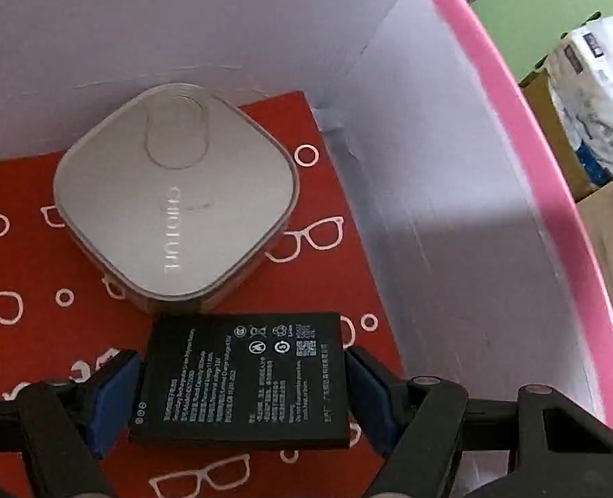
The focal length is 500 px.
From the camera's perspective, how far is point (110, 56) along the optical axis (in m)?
0.149

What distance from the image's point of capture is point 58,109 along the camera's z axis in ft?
0.527

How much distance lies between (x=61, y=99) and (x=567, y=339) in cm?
18.0

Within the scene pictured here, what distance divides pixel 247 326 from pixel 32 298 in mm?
82

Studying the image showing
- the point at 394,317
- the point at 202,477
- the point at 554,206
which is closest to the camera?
the point at 554,206

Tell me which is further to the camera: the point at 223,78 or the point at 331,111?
the point at 331,111

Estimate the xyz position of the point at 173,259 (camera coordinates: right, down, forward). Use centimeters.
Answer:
(-4.3, 0.3, 16.3)

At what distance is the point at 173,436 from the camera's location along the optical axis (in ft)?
0.381

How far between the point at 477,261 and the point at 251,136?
0.299ft

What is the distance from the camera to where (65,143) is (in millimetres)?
179

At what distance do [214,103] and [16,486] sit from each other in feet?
0.491

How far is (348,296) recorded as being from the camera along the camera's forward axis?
20.0cm

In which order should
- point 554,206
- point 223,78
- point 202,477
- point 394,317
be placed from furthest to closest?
point 394,317
point 223,78
point 202,477
point 554,206

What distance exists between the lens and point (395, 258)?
7.90 inches

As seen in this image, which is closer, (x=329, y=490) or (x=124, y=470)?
(x=124, y=470)

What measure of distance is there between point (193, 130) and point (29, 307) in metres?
0.087

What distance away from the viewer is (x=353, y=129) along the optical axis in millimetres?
211

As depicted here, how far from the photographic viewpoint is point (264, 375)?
129mm

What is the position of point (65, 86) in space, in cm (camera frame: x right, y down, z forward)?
(-8.1, -5.6, 15.2)

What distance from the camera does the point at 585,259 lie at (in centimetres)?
12.4

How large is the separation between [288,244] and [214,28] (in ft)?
0.280

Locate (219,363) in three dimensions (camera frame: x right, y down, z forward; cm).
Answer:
(-2.3, 3.1, 13.2)

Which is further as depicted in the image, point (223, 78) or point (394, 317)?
point (394, 317)
